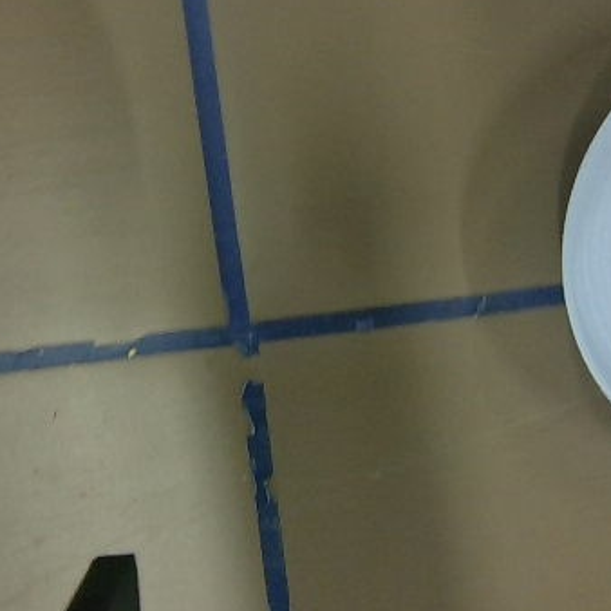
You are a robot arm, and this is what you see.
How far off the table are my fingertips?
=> The fingertips are 207 millimetres off the table.
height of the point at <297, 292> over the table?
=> The point at <297, 292> is 0 millimetres above the table.
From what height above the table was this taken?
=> The lens's height over the table is 356 millimetres.
